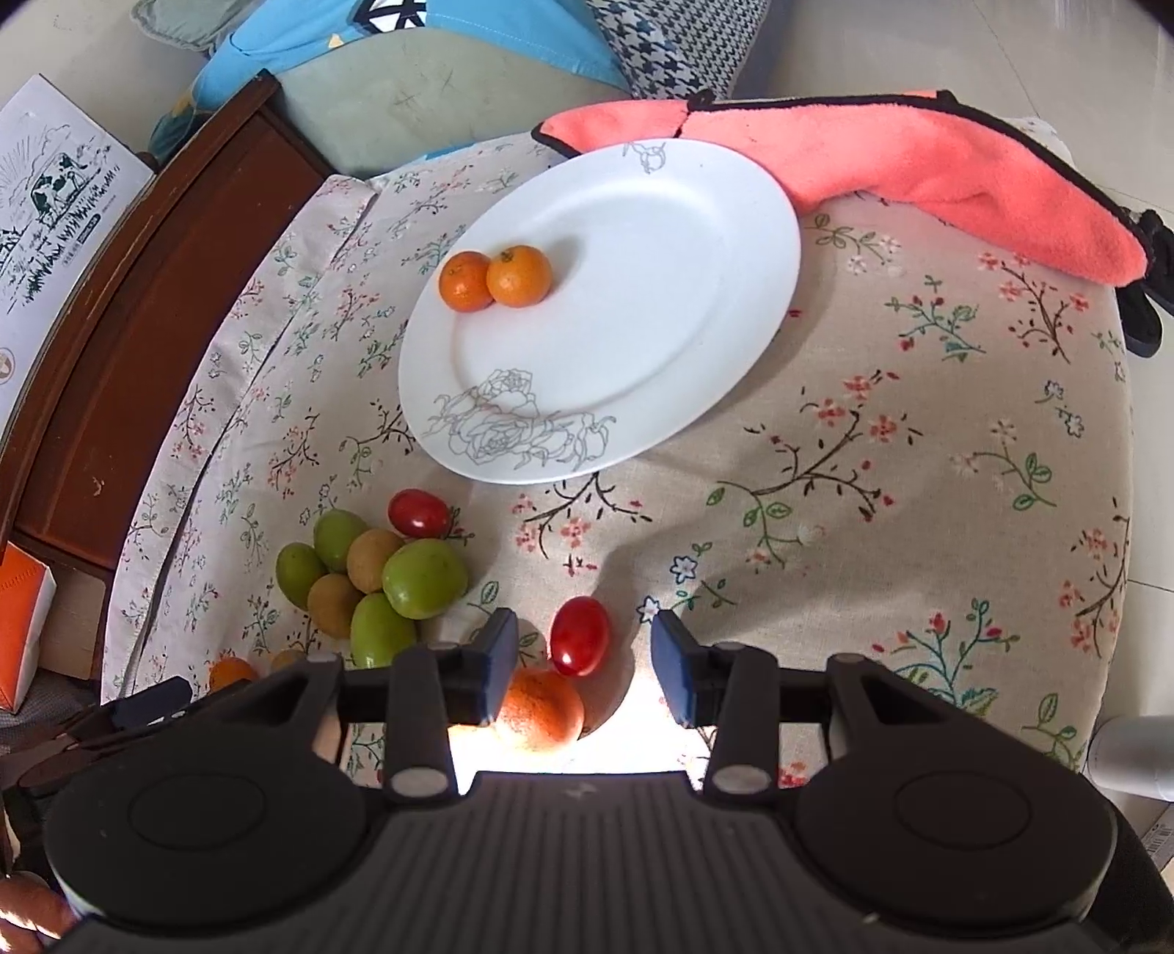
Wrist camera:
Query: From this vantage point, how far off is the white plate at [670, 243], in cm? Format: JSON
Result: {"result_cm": 23.0}
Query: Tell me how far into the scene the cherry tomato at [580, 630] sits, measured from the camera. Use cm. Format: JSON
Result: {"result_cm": 17.2}
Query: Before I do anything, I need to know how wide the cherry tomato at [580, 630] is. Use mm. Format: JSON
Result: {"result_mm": 19}
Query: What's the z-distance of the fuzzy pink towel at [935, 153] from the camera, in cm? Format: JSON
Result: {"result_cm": 15.8}
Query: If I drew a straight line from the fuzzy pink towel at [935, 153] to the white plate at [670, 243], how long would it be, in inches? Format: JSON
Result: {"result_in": 5.2}
